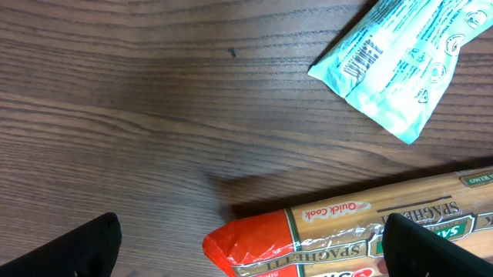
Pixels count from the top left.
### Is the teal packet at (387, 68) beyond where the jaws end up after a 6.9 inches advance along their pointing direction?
No.

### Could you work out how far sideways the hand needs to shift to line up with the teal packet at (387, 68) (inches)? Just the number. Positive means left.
-3.6

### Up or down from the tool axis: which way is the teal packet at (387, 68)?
up

